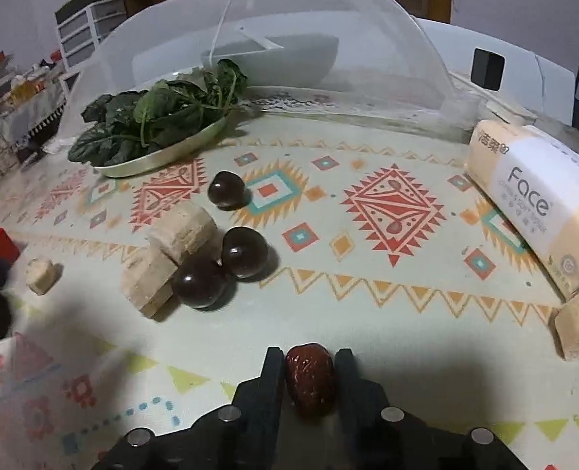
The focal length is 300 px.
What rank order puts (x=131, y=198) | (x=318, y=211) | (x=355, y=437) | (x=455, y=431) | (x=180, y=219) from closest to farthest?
(x=355, y=437), (x=455, y=431), (x=180, y=219), (x=318, y=211), (x=131, y=198)

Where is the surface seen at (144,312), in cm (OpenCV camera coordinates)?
(-7.7, 3.8, 14.1)

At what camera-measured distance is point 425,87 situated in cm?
25.6

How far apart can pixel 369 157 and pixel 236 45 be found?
0.316m

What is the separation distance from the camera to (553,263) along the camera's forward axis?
0.128 m

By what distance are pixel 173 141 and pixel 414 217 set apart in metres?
0.214

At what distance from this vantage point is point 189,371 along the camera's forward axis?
0.410ft

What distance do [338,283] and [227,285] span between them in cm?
6.0

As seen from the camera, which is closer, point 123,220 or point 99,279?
point 99,279

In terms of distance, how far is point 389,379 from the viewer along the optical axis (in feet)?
0.373

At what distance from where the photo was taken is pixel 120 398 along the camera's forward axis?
0.377ft

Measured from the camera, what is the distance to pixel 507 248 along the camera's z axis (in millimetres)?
161

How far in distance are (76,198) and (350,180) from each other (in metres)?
0.282

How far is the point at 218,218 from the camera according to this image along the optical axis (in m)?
0.203

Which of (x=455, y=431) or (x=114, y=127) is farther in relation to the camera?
(x=114, y=127)

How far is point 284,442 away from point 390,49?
0.352 metres

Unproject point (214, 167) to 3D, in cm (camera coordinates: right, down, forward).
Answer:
(-6.6, -6.1, 25.7)

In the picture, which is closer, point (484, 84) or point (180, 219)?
point (180, 219)

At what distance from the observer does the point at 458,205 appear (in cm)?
19.4

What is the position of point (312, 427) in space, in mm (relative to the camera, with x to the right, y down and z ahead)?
(9, 77, 103)

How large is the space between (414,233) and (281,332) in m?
0.103

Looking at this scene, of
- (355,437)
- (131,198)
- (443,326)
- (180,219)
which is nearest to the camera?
(355,437)

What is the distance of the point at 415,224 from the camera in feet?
0.598
